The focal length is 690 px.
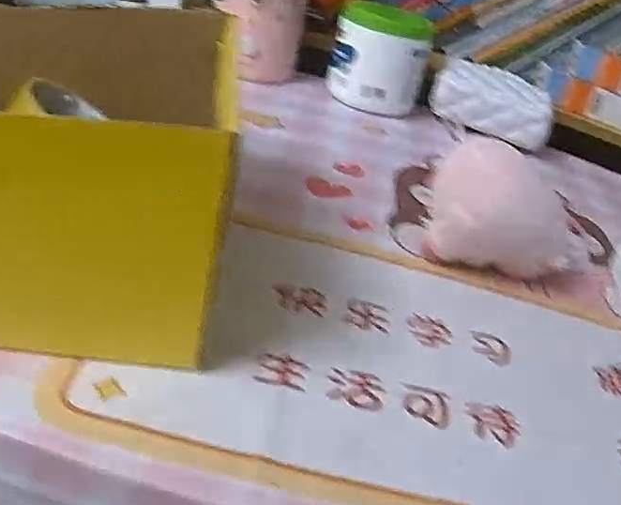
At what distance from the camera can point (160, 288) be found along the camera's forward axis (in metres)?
0.290

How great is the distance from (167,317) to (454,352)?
164 mm

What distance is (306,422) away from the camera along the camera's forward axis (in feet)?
1.001

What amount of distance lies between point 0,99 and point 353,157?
0.929 ft

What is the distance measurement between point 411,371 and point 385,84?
0.390 m

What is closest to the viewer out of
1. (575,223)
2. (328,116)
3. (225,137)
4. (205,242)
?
(225,137)

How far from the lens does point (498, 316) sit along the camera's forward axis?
1.382ft

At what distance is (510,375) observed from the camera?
1.221 ft

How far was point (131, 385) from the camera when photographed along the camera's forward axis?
300 mm

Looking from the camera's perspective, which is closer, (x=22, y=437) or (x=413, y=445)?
(x=22, y=437)

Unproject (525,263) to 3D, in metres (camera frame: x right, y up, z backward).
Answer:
(0.140, -0.004, -0.443)

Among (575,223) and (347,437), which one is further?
(575,223)

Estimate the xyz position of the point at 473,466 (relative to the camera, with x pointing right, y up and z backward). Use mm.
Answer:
(76, -95, -306)

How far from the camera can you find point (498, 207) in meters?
0.414

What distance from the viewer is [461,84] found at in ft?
2.263

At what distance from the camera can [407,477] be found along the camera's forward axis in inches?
11.45

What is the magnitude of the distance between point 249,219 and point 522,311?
7.26 inches

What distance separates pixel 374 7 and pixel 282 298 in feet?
1.411

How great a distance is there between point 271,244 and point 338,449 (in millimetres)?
165

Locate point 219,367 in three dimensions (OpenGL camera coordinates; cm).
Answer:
(-4.3, -5.4, -32.3)

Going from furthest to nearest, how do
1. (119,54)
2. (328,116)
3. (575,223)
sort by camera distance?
(328,116) → (575,223) → (119,54)

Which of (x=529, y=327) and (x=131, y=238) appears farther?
(x=529, y=327)

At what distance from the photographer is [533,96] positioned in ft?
2.285
